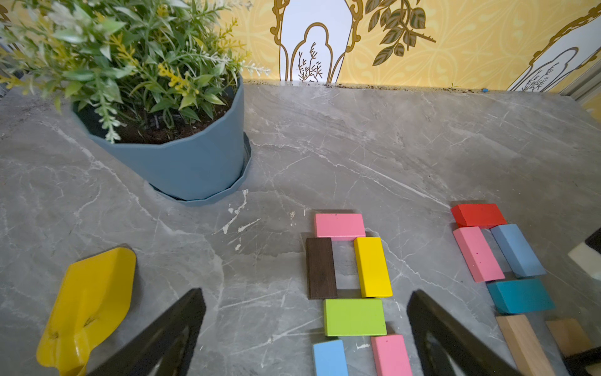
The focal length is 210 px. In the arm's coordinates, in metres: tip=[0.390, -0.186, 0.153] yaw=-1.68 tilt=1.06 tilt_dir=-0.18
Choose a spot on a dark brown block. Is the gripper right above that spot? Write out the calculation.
Dark brown block: at (318, 246)
Going straight down, the gripper lands at: (285, 317)
Error right in the image ~ 0.034 m
Error up in the image ~ 0.065 m
Image right, in the arm's axes = (cos(yaw), sin(yaw)) = (cos(-1.68), sin(-1.68)) = (-0.109, -0.994)
Image up, in the arm's axes = (-sin(yaw), cos(yaw)) = (0.994, -0.109)
Move = error right * image right + error up * image up = 0.034 * (-0.109, -0.994) + 0.065 * (0.994, -0.109) = (0.061, -0.041) m
Target = tip + move = (0.390, -0.186) + (0.061, -0.041) = (0.451, -0.227) m
Length of the move = sqrt(0.061**2 + (-0.041)**2) = 0.073 m
Lined up (within 0.02 m)? 0.073 >= 0.02, so no
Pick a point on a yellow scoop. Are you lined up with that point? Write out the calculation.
Yellow scoop: at (90, 308)
Going straight down, the gripper lands at: (285, 317)
Error right in the image ~ -0.170 m
Error up in the image ~ 0.005 m
Image right, in the arm's axes = (cos(yaw), sin(yaw)) = (cos(-1.68), sin(-1.68)) = (-0.109, -0.994)
Image up, in the arm's axes = (-sin(yaw), cos(yaw)) = (0.994, -0.109)
Move = error right * image right + error up * image up = -0.170 * (-0.109, -0.994) + 0.005 * (0.994, -0.109) = (0.024, 0.168) m
Target = tip + move = (0.390, -0.186) + (0.024, 0.168) = (0.414, -0.018) m
Length of the move = sqrt(0.024**2 + 0.168**2) = 0.170 m
Lined up (within 0.02 m)? 0.170 >= 0.02, so no
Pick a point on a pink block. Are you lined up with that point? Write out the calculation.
Pink block: at (479, 256)
Going straight down, the gripper lands at: (285, 317)
Error right in the image ~ 0.235 m
Error up in the image ~ 0.059 m
Image right, in the arm's axes = (cos(yaw), sin(yaw)) = (cos(-1.68), sin(-1.68)) = (-0.109, -0.994)
Image up, in the arm's axes = (-sin(yaw), cos(yaw)) = (0.994, -0.109)
Move = error right * image right + error up * image up = 0.235 * (-0.109, -0.994) + 0.059 * (0.994, -0.109) = (0.033, -0.240) m
Target = tip + move = (0.390, -0.186) + (0.033, -0.240) = (0.423, -0.426) m
Length of the move = sqrt(0.033**2 + (-0.240)**2) = 0.242 m
Lined up (within 0.02 m)? 0.242 >= 0.02, so no
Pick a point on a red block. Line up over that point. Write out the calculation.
Red block: at (483, 216)
Going straight down, the gripper lands at: (285, 317)
Error right in the image ~ 0.263 m
Error up in the image ~ 0.109 m
Image right, in the arm's axes = (cos(yaw), sin(yaw)) = (cos(-1.68), sin(-1.68)) = (-0.109, -0.994)
Image up, in the arm's axes = (-sin(yaw), cos(yaw)) = (0.994, -0.109)
Move = error right * image right + error up * image up = 0.263 * (-0.109, -0.994) + 0.109 * (0.994, -0.109) = (0.080, -0.273) m
Target = tip + move = (0.390, -0.186) + (0.080, -0.273) = (0.470, -0.459) m
Length of the move = sqrt(0.080**2 + (-0.273)**2) = 0.284 m
Already lined up (within 0.02 m)? 0.284 >= 0.02, so no
